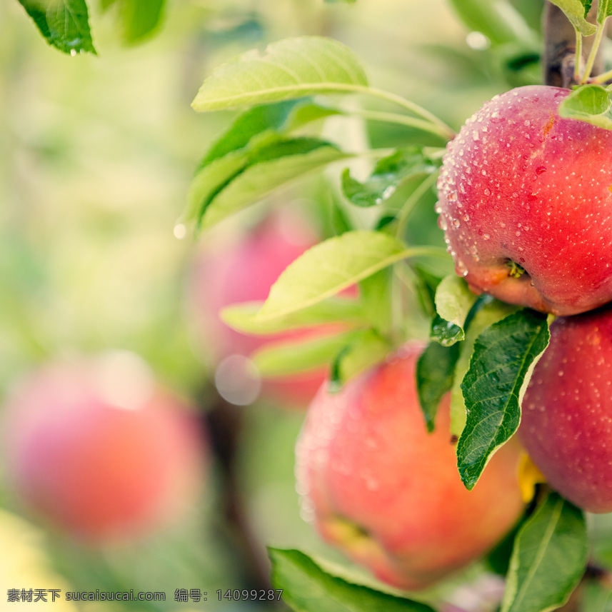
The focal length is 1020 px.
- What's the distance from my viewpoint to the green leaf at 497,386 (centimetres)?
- Depth: 29.8 centimetres.
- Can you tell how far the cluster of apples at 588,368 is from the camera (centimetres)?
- Roughly 31.5 centimetres from the viewpoint.
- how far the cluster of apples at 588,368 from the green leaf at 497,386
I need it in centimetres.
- Best guess: 3.4 centimetres.
